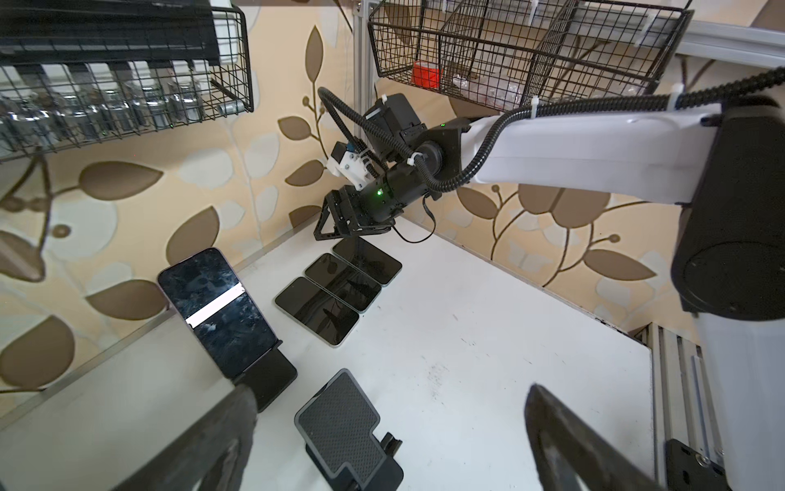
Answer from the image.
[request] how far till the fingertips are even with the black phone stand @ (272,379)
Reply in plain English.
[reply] Measured along the approach axis, the fingertips are short of the black phone stand @ (272,379) by 216 mm.
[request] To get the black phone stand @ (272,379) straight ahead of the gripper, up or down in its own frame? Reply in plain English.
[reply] For pointing at the black phone stand @ (272,379), the required vertical shift in the gripper's own frame is down.
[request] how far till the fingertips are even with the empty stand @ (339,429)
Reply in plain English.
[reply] Measured along the approach axis, the fingertips are short of the empty stand @ (339,429) by 107 mm.
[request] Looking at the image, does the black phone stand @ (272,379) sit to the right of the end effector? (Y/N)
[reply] N.
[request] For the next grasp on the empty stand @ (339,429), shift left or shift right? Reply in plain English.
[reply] In this image, the empty stand @ (339,429) sits on the gripper's left.
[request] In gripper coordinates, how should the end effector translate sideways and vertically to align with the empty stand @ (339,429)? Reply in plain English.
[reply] To line the gripper up with the empty stand @ (339,429) in its own frame, it should move 50 mm to the left and 190 mm down.
